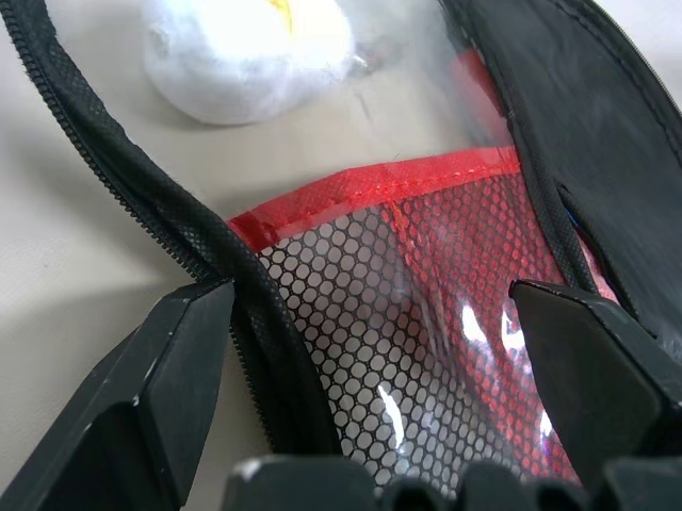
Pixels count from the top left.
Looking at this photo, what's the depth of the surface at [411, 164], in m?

Approximately 0.129 metres.

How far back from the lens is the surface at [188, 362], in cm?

Approximately 7.1 centimetres.

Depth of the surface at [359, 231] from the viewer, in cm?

Approximately 11.4 centimetres.

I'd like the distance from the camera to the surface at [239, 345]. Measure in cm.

Approximately 10.0 centimetres.

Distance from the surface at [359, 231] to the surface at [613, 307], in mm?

Approximately 61 millimetres.

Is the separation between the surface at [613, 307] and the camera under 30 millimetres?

No.

